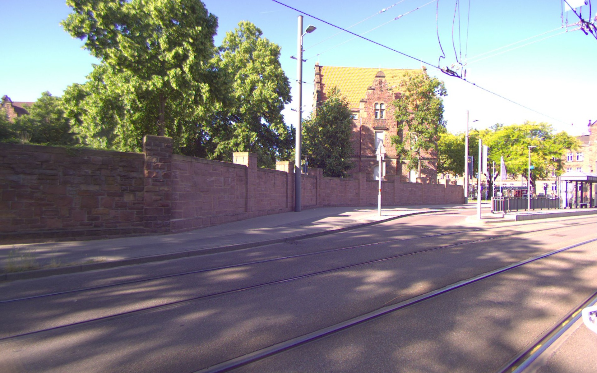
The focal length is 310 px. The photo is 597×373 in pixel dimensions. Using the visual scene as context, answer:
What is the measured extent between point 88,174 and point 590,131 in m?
104

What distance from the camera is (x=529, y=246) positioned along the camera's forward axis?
848cm

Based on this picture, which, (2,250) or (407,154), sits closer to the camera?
(2,250)

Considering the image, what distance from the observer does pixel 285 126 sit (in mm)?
32647

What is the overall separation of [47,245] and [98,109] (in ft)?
31.8

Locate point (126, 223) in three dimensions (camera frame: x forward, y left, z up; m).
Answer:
(8.56, 4.87, -0.93)

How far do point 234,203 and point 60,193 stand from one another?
5.69 meters

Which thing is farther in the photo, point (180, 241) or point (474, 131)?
point (474, 131)

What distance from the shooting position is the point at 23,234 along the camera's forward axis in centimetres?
731

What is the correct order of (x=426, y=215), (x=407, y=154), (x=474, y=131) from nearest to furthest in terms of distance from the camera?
(x=426, y=215) < (x=407, y=154) < (x=474, y=131)

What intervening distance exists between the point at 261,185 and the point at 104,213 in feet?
22.8

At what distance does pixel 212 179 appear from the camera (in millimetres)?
10953

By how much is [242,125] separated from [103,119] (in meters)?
17.9

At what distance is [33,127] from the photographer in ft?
192

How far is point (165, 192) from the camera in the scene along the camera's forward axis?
29.7ft

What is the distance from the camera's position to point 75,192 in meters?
7.94

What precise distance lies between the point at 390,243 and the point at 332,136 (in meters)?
18.3

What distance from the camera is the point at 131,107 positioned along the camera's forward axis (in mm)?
15068

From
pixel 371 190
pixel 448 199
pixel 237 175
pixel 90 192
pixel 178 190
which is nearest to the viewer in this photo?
pixel 90 192

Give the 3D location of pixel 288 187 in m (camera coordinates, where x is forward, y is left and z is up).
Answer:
(16.88, 0.69, 0.05)

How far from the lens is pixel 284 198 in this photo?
54.4ft

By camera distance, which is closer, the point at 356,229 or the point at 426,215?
the point at 356,229

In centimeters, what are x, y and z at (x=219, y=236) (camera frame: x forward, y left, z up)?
(856, 227, -128)
